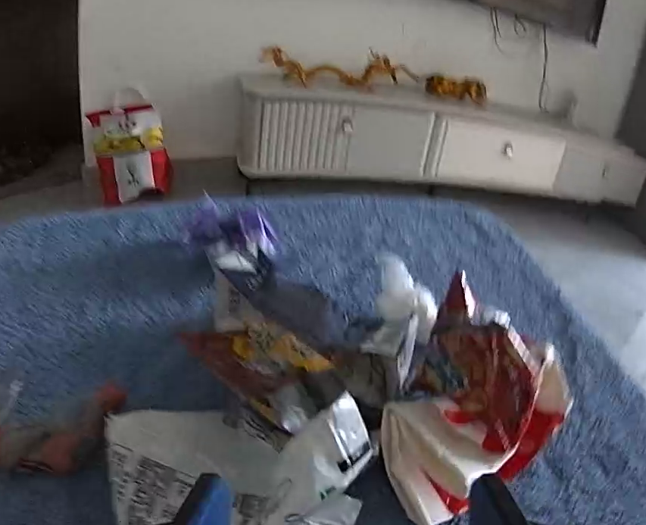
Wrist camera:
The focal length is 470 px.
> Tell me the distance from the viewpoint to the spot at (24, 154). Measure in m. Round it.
1.9 m
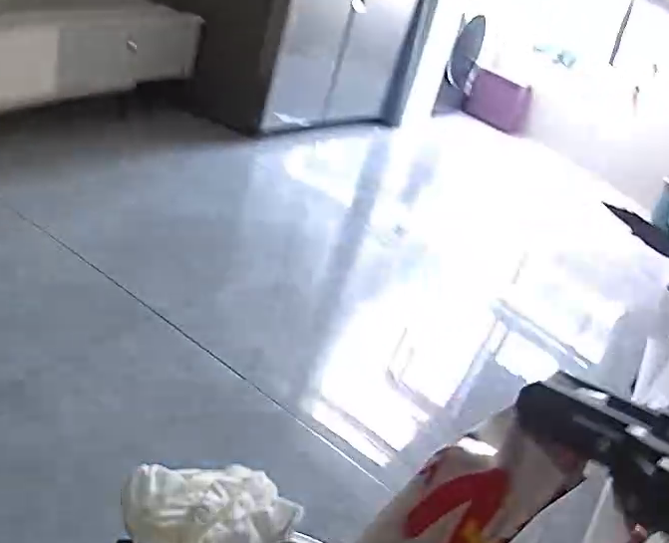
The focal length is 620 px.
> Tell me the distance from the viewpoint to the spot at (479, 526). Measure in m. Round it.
0.2 m
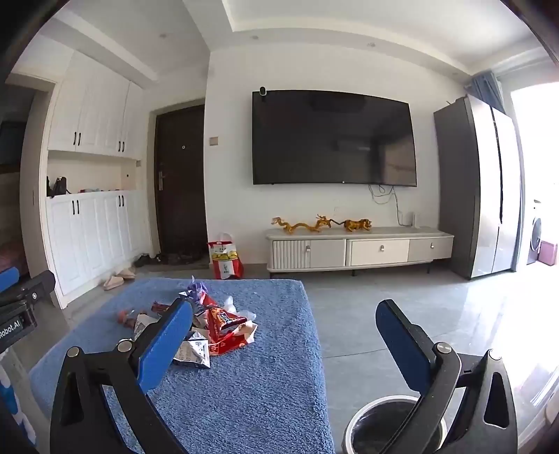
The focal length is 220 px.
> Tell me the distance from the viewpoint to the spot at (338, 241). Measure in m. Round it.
1.7 m
